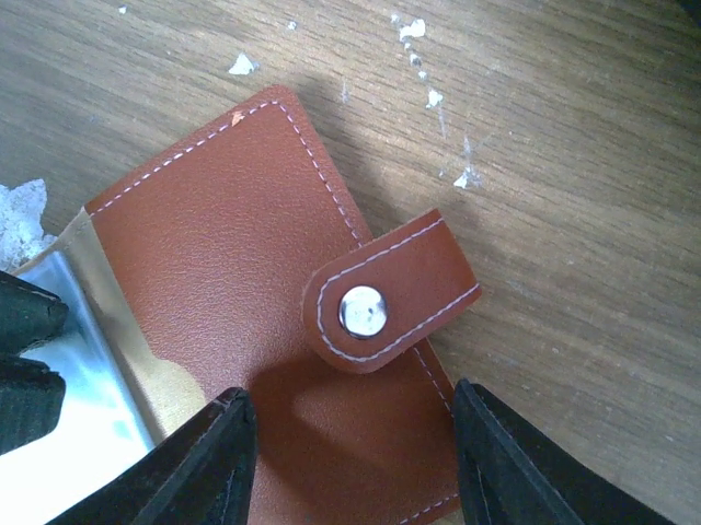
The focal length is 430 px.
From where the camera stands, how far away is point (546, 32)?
0.327ft

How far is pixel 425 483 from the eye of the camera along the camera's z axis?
9.5 centimetres

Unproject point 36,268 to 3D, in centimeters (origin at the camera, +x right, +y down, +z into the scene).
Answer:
(-8.5, 0.1, 11.4)

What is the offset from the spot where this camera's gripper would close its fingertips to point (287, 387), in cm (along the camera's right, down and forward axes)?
(-1.5, -0.5, 0.0)

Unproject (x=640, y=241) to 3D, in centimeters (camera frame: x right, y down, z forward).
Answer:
(6.4, -0.5, 9.5)

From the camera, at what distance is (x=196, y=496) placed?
0.064m

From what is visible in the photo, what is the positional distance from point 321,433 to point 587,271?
0.230 ft

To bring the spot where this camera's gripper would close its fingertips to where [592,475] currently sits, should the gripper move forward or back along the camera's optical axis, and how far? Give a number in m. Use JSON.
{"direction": "back", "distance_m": 0.038}

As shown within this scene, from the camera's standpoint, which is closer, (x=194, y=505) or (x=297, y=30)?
(x=194, y=505)

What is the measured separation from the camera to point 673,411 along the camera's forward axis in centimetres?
9.2

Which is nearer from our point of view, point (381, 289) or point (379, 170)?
point (381, 289)

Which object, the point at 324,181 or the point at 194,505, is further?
the point at 324,181

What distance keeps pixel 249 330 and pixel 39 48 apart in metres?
0.107

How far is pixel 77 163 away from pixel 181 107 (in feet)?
0.114

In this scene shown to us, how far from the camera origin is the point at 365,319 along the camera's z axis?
0.078m

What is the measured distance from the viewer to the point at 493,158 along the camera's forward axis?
0.101m

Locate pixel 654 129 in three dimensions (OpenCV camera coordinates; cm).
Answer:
(6.8, -3.0, 9.5)

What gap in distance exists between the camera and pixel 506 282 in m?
0.099

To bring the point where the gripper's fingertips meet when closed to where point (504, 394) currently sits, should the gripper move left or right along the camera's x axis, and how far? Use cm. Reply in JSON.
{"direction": "right", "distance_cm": 3.4}

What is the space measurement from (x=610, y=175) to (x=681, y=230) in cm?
1.9

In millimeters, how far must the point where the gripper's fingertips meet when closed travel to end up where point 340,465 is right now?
13

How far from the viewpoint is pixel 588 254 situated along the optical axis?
0.096 m

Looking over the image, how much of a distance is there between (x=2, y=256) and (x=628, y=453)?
0.170 metres

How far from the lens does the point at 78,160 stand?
0.120 m

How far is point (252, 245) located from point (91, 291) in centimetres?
5.0
